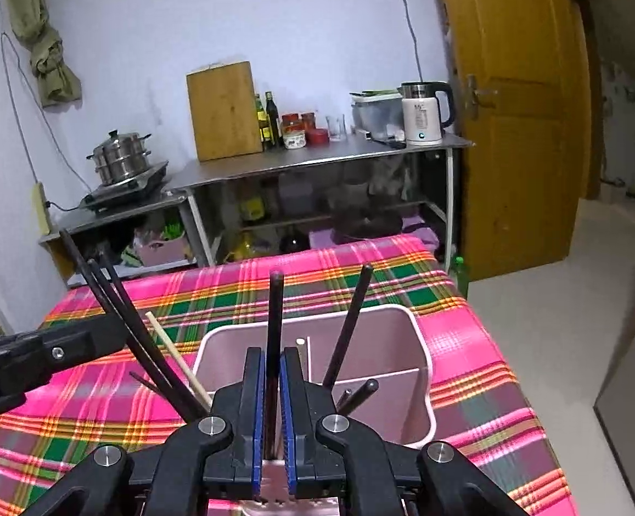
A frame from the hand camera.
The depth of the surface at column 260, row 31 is 129.5 centimetres.
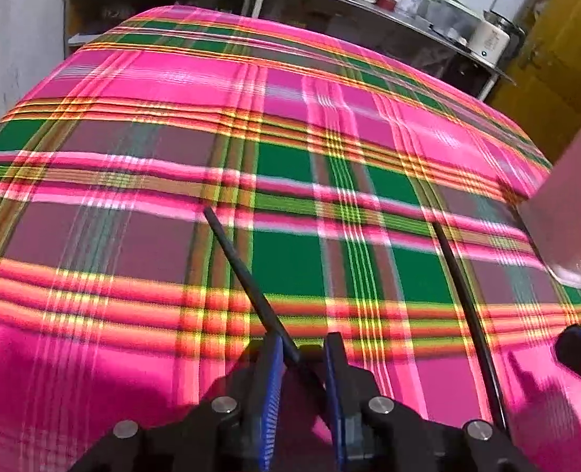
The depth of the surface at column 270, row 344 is 11.3 centimetres.
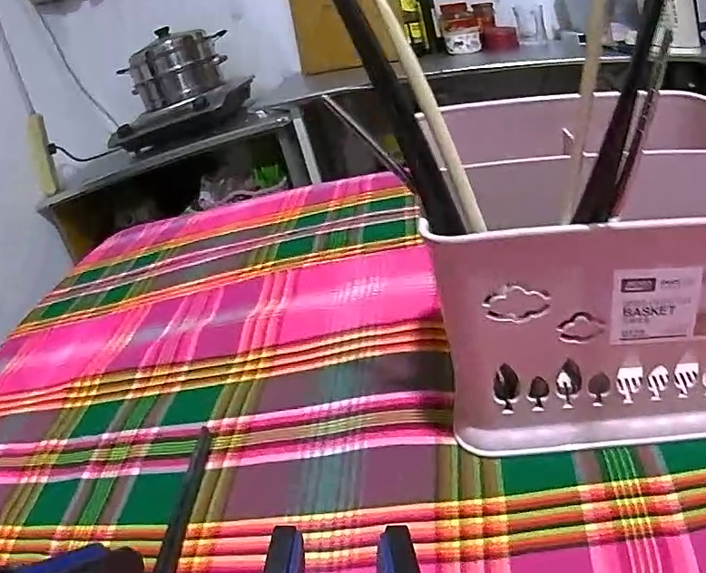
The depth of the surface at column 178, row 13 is 156.5 centimetres.
